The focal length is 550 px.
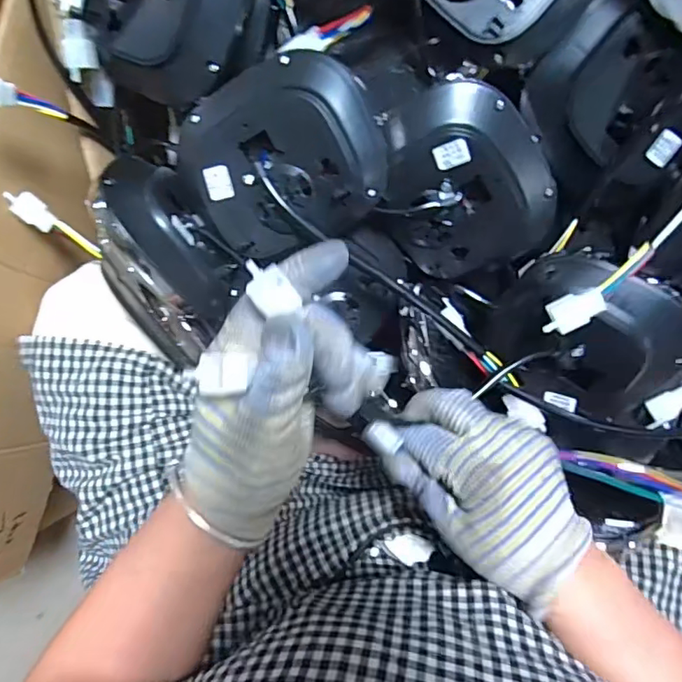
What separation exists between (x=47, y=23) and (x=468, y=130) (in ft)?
0.948

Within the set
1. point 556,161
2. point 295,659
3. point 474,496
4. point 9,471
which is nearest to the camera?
point 295,659

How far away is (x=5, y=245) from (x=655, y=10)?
47.7 cm

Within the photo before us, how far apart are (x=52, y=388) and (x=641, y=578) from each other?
1.590ft

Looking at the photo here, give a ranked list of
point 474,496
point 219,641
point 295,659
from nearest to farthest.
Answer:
point 295,659, point 474,496, point 219,641

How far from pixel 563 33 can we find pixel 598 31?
20 millimetres

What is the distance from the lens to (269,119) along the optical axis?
1.169 feet

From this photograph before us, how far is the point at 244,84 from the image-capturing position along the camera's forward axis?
367 millimetres

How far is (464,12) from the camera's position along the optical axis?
0.342m

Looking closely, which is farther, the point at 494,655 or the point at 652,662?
the point at 652,662

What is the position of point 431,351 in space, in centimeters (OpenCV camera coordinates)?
(6.8, 0.8, 41.6)

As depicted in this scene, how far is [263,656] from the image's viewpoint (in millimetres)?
261

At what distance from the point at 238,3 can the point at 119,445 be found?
0.320 metres

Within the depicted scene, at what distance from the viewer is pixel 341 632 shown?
0.267 metres

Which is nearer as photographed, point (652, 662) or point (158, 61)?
point (652, 662)

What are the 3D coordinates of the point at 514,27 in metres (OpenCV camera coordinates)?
(0.103, -0.187, 0.339)

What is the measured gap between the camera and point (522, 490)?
298 mm

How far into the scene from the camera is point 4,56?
389mm

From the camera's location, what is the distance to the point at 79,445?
41.6 centimetres

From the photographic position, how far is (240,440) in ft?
0.842

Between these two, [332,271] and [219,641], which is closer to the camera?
[332,271]

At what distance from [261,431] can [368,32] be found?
0.286 meters

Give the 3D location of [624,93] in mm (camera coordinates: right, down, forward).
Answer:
(188, -164, 377)
